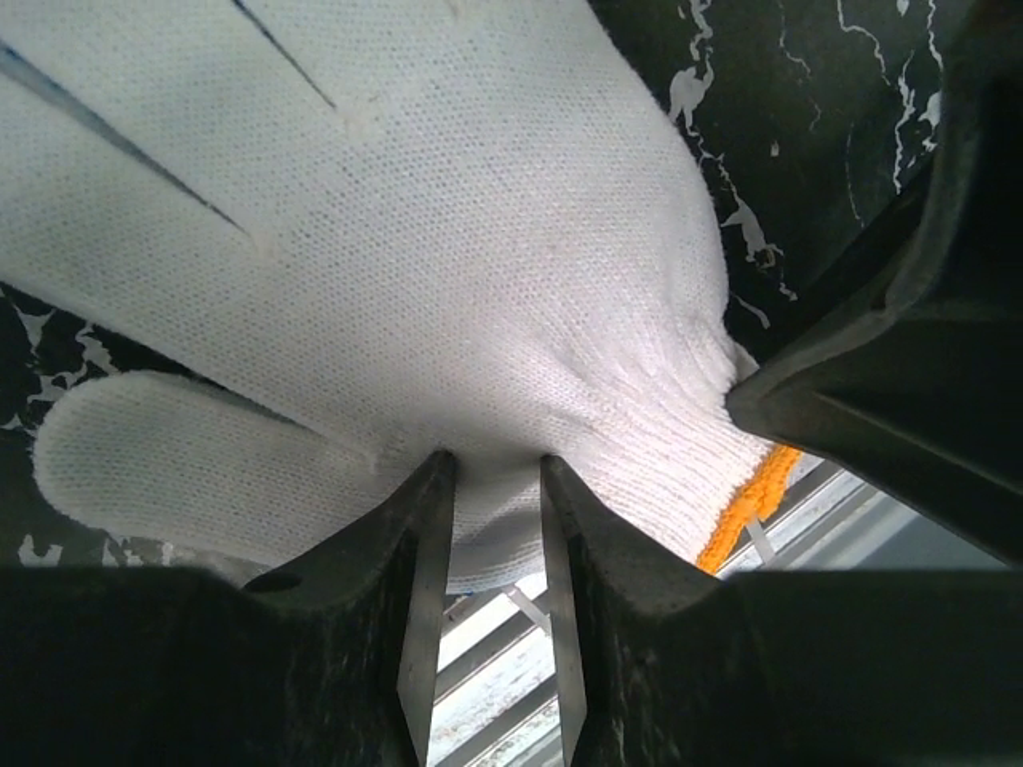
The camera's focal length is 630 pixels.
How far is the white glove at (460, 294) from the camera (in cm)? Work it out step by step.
True size ≈ 14.5 cm
Endpoints: (35, 294), (726, 294)
Size in the image = 726 - 35 = 691 px
Depth = focal length × true size / size in the image = 630 × 14.5 / 691 = 13.2 cm
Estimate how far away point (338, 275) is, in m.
0.123
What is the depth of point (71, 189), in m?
0.106
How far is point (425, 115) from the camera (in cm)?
11.7
